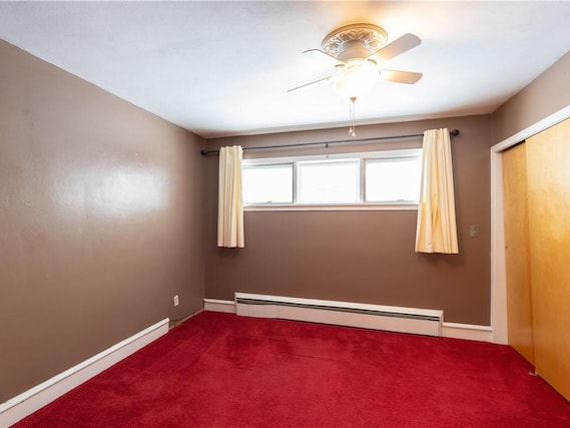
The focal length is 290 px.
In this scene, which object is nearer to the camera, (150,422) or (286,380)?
(150,422)

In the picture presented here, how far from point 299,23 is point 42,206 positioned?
6.59ft

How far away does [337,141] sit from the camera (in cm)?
344

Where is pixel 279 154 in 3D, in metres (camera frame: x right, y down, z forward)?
(-0.07, -0.75, 3.64)

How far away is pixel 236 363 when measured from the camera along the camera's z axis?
8.09 feet

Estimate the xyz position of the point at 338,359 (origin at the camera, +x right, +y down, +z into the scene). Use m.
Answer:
(0.47, 1.29, 2.58)

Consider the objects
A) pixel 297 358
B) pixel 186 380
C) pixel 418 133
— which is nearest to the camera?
pixel 186 380

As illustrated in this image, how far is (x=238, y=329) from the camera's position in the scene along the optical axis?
10.5 ft

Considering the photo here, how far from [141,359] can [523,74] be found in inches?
152

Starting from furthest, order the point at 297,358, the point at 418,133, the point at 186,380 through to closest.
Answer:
the point at 418,133 → the point at 297,358 → the point at 186,380

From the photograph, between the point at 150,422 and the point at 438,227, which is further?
the point at 438,227

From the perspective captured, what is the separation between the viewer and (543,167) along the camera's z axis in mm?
2265

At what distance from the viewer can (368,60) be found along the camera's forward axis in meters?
1.74

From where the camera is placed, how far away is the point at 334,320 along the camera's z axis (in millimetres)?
3377

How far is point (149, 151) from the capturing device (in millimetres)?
2875

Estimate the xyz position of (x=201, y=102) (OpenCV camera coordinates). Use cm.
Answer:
(-78, -104, 266)

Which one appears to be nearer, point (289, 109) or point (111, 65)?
point (111, 65)

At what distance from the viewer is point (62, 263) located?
2.02 meters

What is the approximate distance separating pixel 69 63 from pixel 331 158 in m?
2.60

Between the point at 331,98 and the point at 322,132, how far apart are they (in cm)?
85

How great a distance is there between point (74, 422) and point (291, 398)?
1.37 metres

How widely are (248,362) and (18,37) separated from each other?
2794 millimetres

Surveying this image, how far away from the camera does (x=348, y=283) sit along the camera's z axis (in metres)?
3.40
